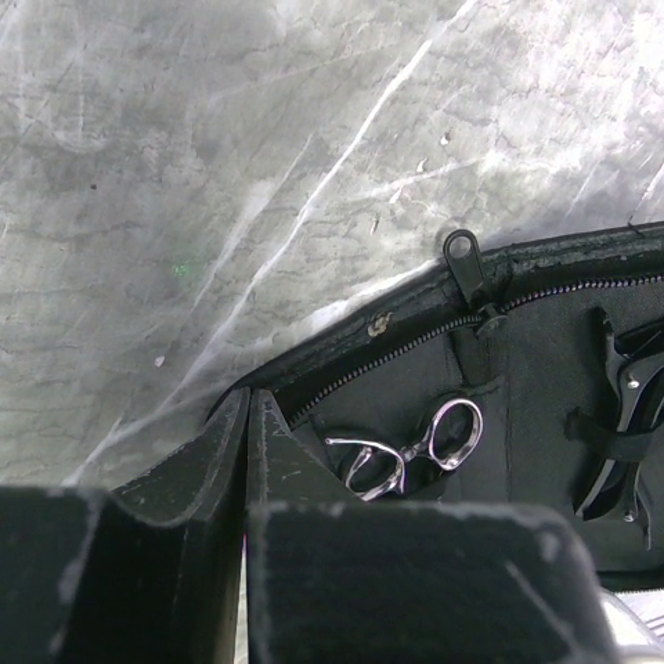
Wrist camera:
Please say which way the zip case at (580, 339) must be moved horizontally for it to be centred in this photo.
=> Left.
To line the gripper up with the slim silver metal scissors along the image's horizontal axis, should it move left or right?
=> Right.
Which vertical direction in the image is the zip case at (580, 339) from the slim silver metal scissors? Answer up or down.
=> Up.
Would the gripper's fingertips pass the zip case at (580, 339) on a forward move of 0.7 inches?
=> No.
